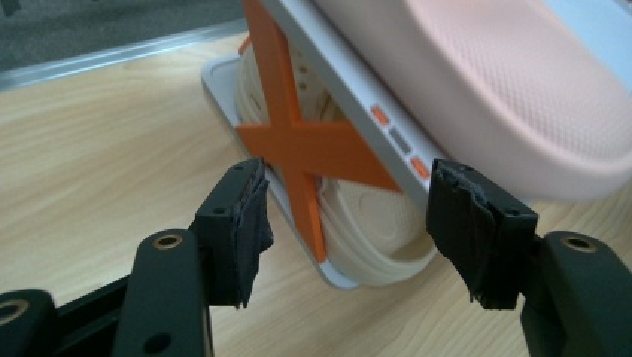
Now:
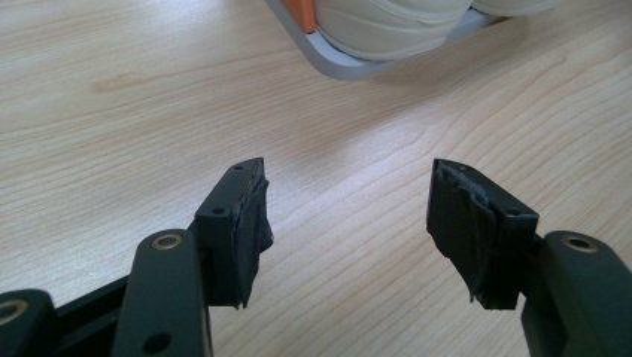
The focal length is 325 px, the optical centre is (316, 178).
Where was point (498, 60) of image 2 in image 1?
hidden
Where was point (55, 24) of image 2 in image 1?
hidden
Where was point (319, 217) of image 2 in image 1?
out of view
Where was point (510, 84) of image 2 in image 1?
hidden
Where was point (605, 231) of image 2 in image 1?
out of view
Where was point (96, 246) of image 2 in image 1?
out of view
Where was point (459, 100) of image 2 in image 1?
[430, 293]
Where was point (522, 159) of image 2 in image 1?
[476, 341]
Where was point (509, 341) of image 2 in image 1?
out of view
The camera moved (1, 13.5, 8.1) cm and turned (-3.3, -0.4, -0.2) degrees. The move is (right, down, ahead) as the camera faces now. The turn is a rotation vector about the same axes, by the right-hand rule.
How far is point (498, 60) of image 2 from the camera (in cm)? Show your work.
Same point in image 1: hidden, so can't triangulate
Depth by eye ≈ 23.0 cm
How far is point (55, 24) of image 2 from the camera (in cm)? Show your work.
Same point in image 1: hidden, so can't triangulate
Depth by eye ≈ 16.4 cm
